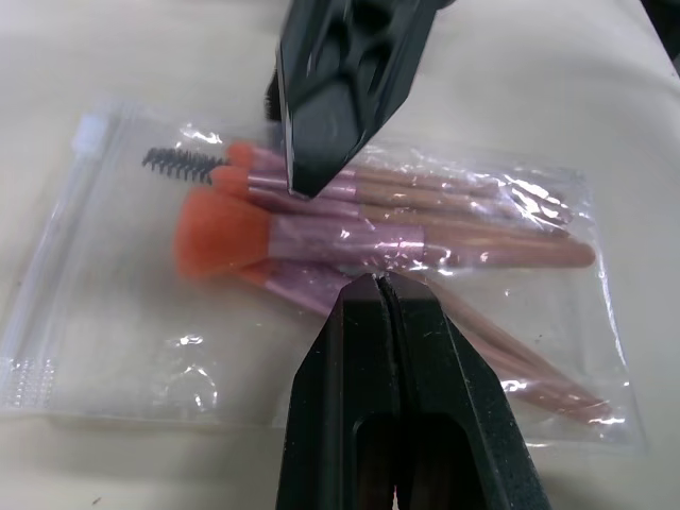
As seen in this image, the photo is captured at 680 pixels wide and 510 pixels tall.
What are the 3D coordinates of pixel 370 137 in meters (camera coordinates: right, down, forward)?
(0.007, -0.026, 0.093)

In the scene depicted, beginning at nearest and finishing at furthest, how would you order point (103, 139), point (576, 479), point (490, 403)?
point (490, 403)
point (576, 479)
point (103, 139)

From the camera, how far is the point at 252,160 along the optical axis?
0.12 metres

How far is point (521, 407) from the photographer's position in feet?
0.33

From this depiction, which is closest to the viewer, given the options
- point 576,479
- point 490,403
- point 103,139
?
point 490,403

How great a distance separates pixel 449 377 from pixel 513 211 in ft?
0.28

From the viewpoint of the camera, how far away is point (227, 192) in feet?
0.39

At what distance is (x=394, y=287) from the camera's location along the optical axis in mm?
84

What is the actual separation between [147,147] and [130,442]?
9.2 cm

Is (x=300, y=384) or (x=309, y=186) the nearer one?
(x=300, y=384)

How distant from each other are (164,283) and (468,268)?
83 millimetres

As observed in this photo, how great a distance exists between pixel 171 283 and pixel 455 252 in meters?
0.08

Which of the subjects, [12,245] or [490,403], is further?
[12,245]

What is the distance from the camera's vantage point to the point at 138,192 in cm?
13.0

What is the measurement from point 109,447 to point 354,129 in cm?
9.3

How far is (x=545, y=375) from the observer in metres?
0.10

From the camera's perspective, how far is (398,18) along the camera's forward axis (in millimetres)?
81

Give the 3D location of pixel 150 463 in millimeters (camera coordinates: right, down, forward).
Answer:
(-45, 49, 96)

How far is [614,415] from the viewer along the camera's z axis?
109 mm

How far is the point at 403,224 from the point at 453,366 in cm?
6.1

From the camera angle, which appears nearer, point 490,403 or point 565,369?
point 490,403

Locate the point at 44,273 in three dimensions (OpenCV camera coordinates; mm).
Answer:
(-85, 6, 118)

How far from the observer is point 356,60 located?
8.2 cm
